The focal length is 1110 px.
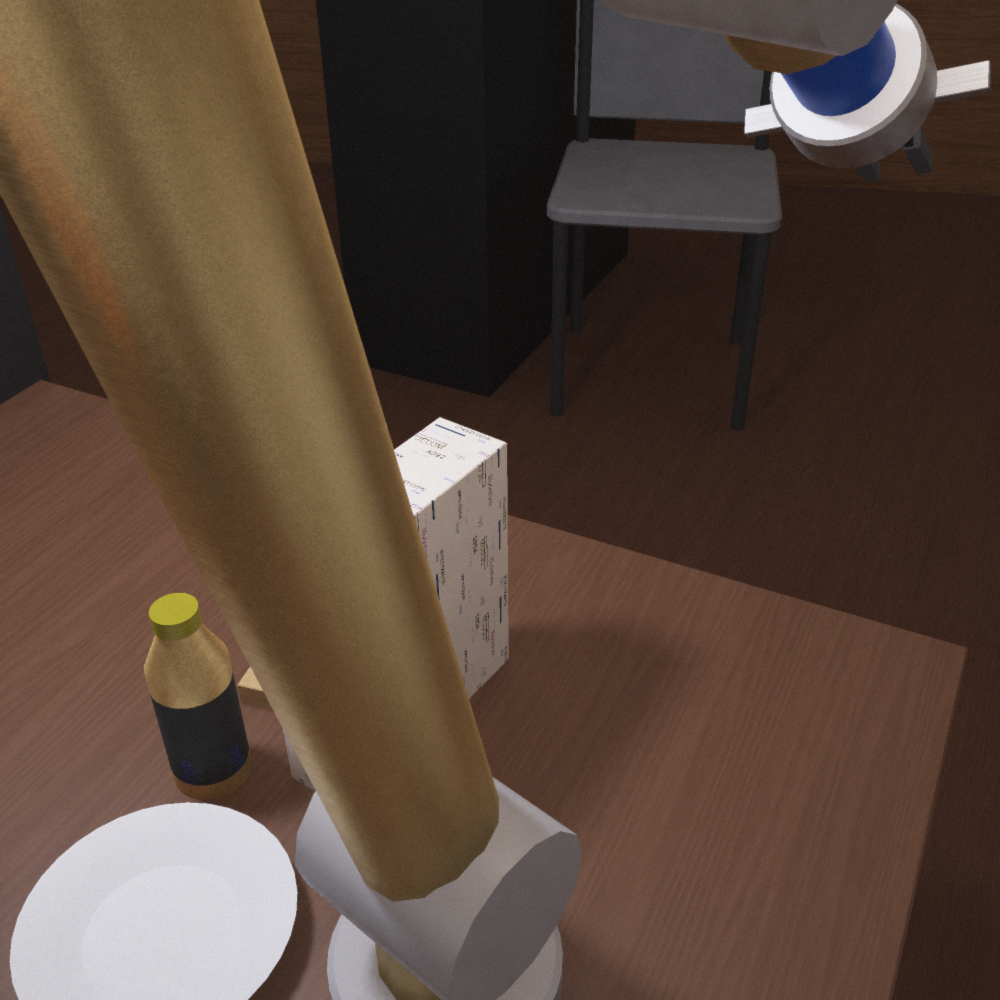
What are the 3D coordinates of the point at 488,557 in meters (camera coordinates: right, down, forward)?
(-0.008, 0.040, 0.776)

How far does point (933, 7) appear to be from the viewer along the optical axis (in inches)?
121.14

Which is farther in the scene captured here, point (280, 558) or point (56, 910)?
point (56, 910)

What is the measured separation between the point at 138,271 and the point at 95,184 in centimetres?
2.4

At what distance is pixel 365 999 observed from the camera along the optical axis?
60.2cm

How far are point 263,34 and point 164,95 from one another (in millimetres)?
40

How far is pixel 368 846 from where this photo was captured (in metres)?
0.489

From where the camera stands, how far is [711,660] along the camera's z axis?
2.816 ft

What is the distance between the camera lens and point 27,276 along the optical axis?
2946mm

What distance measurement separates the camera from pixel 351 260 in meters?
2.381

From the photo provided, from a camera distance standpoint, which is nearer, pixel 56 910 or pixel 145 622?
pixel 56 910

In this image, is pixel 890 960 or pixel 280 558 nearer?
pixel 280 558

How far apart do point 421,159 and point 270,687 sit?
6.246 ft

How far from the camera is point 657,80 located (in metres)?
2.295

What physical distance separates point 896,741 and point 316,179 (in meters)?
3.092

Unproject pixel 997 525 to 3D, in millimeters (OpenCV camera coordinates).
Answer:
(915, 47, 2034)

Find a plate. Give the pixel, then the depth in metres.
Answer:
(158, 910), 0.682 metres

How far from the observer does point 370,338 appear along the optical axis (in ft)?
8.127
